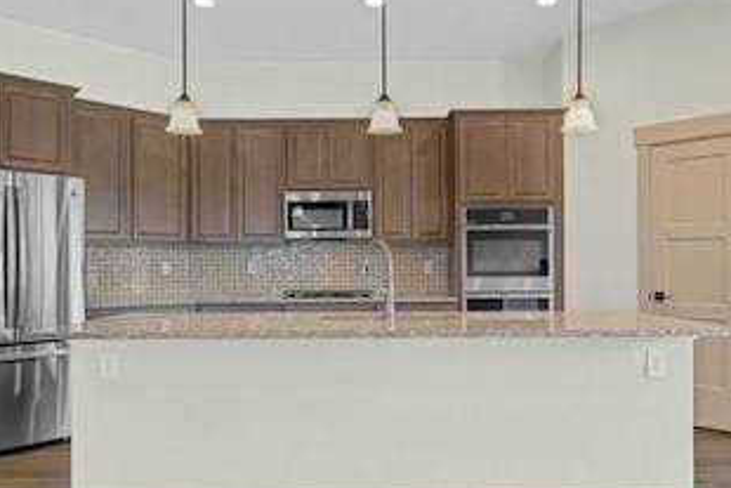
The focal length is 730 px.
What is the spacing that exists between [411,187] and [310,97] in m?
1.20

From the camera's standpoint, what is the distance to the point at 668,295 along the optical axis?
5107 mm

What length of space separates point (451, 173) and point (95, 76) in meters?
2.92

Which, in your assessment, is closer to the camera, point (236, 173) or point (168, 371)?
point (168, 371)

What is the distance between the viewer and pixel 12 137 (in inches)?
185

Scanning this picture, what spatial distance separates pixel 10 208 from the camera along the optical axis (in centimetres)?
457

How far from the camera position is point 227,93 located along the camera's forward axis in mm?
6322

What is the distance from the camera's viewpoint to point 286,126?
6.06 metres

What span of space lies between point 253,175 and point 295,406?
3.14m

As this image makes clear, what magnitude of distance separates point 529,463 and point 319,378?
1.01m

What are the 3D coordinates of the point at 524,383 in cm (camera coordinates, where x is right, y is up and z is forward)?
(71, -62, 325)

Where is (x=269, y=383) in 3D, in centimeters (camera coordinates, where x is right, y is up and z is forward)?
(-43, -62, 325)

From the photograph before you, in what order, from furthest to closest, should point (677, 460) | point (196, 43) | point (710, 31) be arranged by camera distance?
point (196, 43) > point (710, 31) > point (677, 460)

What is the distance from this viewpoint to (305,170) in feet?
19.8

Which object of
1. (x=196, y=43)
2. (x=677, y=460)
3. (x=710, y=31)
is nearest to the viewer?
(x=677, y=460)

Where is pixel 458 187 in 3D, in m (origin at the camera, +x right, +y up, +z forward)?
(0.72, 0.43, 5.63)

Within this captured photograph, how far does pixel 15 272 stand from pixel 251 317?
1.88 meters

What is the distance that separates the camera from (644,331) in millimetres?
2999

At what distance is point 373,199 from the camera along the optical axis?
597cm

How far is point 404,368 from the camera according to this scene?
10.7 feet

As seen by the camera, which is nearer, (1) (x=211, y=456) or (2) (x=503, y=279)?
(1) (x=211, y=456)

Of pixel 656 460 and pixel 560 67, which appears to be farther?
pixel 560 67

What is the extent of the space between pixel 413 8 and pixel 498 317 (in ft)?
8.01
